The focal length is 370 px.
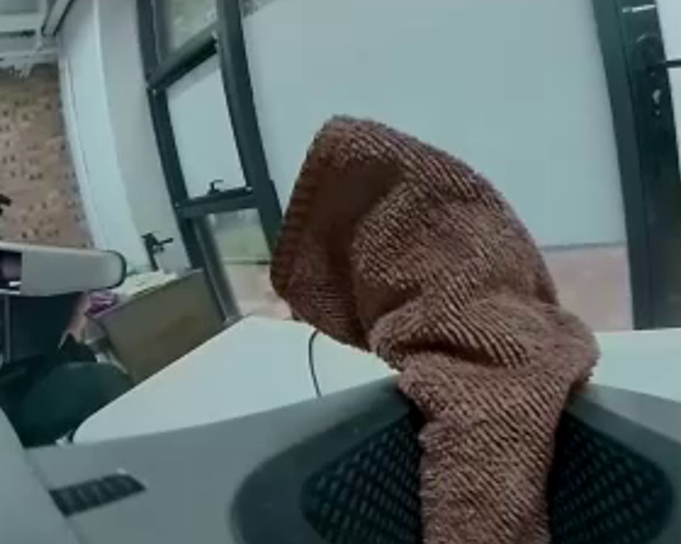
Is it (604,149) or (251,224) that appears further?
(251,224)

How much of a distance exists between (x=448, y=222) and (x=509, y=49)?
118.1cm

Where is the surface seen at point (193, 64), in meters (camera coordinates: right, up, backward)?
(-0.911, 1.108, -1.989)

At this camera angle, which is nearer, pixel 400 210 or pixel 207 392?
pixel 400 210

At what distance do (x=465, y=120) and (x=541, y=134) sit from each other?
0.272 m

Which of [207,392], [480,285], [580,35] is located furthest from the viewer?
[207,392]

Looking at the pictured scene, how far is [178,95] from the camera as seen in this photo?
87.53 inches

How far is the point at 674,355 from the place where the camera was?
21.13 inches

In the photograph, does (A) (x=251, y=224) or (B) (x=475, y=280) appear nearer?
(B) (x=475, y=280)

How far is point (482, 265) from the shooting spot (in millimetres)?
83

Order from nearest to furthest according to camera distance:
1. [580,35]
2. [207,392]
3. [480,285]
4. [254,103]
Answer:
1. [480,285]
2. [580,35]
3. [207,392]
4. [254,103]

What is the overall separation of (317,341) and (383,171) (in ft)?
3.633

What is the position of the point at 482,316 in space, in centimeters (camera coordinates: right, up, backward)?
(3.1, -1.1, -8.0)

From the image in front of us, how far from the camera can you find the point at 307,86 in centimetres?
152.3

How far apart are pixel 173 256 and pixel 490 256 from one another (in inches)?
80.91

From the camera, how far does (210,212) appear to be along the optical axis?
2.329 meters

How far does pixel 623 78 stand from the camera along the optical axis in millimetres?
711

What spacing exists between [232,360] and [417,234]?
50.84 inches

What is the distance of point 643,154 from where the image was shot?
76.3 cm

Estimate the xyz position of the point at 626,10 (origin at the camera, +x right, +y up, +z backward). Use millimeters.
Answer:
(726, 718, -624)

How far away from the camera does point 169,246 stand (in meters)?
1.938

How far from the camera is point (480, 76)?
40.56 inches

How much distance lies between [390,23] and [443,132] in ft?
1.518
